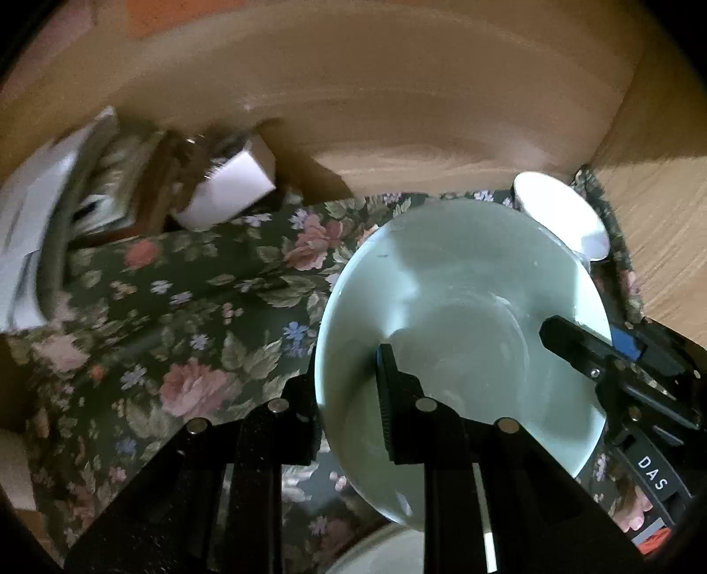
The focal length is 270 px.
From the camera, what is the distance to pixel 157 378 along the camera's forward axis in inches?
6.47

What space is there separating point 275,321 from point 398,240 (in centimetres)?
12.3

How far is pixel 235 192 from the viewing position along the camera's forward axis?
15.4 cm

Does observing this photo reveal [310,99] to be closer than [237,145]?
No

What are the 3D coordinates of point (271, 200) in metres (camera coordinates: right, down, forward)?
(-0.059, -0.061, 0.183)

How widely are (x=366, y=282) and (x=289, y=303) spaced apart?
11.1 centimetres

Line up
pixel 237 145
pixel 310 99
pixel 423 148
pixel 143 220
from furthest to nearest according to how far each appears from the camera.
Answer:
pixel 423 148 > pixel 310 99 > pixel 237 145 > pixel 143 220

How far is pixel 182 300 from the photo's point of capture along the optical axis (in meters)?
0.155

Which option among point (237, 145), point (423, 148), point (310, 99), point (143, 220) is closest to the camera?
point (143, 220)

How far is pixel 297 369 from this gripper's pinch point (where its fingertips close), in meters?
0.069

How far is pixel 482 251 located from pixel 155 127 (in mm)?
256

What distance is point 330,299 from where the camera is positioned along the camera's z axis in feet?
0.308

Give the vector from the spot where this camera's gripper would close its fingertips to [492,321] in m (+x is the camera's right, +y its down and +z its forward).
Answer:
(0.079, -0.014, 0.009)

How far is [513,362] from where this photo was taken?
5.19 inches

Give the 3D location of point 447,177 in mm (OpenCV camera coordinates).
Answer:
(105, -119, 274)

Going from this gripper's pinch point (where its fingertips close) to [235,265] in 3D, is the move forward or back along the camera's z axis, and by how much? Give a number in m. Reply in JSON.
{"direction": "forward", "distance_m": 0.033}

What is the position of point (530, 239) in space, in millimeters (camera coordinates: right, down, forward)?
(91, -23, 117)

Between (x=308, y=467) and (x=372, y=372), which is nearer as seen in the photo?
(x=372, y=372)

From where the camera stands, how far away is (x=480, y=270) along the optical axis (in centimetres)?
13.6

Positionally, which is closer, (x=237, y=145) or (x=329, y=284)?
(x=237, y=145)

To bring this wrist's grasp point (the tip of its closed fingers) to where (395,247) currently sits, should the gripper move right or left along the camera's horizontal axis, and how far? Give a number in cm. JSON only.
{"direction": "right", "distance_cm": 1.8}

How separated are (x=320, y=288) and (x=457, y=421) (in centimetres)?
16.2

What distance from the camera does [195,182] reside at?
13.8 cm

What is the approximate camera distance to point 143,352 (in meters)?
0.171

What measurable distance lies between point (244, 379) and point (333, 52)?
247 millimetres

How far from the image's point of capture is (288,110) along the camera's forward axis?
180mm

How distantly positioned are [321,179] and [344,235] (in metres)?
0.068
